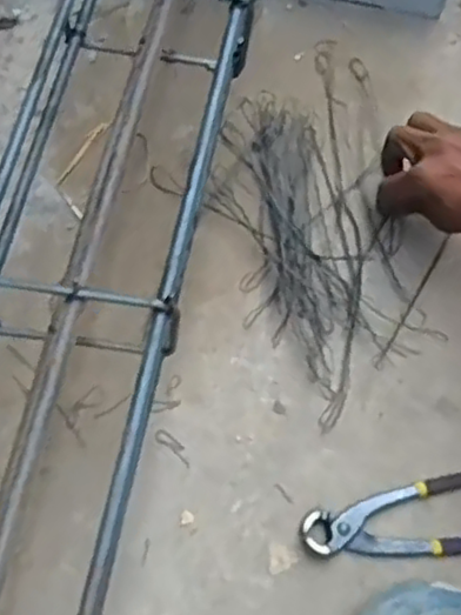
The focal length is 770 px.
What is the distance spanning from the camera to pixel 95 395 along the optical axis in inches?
23.14

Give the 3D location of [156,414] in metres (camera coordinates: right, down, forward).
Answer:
(-0.056, 0.081, 0.585)

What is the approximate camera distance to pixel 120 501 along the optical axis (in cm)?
43.3

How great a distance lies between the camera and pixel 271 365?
606 mm

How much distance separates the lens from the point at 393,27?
2.433 feet

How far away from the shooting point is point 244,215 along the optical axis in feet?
2.093

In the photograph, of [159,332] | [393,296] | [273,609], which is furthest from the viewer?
[393,296]

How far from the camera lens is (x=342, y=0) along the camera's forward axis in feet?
2.429

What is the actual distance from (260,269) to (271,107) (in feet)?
0.506

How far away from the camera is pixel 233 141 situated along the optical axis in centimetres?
66.9

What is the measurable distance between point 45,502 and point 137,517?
0.221 feet

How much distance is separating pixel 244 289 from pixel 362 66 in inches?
9.79

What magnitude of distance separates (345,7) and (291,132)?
6.32 inches

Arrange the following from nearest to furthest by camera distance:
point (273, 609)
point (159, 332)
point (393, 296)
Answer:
point (159, 332)
point (273, 609)
point (393, 296)

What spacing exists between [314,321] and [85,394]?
18.7 cm

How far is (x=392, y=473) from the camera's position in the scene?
58.0cm

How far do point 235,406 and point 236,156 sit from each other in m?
0.212

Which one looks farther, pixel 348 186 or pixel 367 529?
pixel 348 186

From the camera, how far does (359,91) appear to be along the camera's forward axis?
2.309ft

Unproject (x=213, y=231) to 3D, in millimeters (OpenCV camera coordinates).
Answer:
(-14, -63, 639)

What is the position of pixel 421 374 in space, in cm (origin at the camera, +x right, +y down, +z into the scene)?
(14.8, 5.2, 60.8)

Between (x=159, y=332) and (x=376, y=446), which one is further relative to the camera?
(x=376, y=446)
